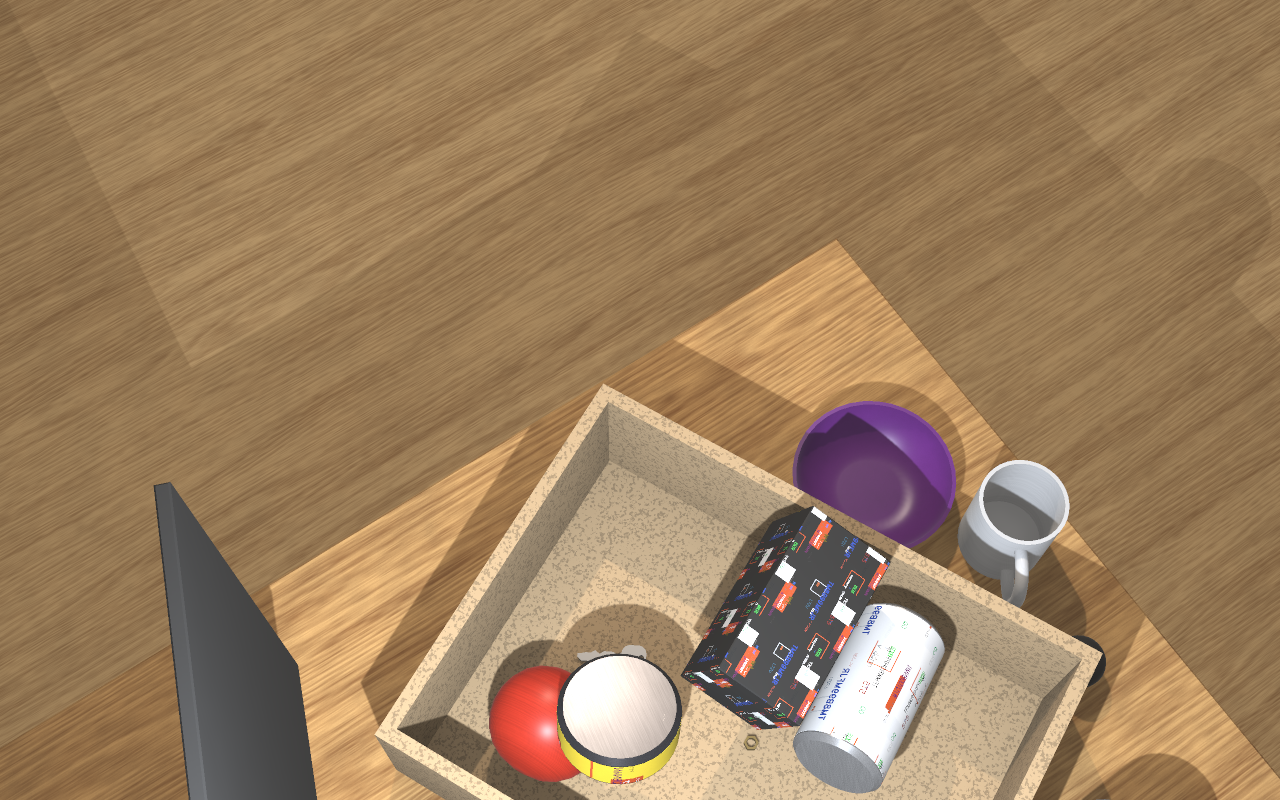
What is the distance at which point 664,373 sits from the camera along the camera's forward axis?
1355 millimetres

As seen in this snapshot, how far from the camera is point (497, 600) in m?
1.202

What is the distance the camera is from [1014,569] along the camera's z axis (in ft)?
4.146

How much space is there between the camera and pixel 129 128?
249.8 centimetres

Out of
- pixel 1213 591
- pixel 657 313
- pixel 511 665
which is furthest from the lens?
pixel 657 313

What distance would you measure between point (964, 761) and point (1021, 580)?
14.2cm

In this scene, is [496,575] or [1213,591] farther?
[1213,591]

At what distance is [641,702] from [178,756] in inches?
14.21

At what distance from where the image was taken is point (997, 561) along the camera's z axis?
1.253 metres

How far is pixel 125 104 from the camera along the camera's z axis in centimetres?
251.5

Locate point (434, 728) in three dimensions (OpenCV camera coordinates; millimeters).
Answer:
(-151, 242, 1220)

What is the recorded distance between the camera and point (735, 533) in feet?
4.255

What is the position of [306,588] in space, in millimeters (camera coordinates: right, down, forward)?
(-257, 145, 1278)

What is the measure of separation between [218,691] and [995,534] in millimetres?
621

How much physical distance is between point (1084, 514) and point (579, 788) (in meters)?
1.243

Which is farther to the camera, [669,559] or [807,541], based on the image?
[669,559]

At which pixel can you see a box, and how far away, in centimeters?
(786, 620), 110.1 centimeters

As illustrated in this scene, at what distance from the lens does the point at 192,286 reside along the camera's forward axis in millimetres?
2392
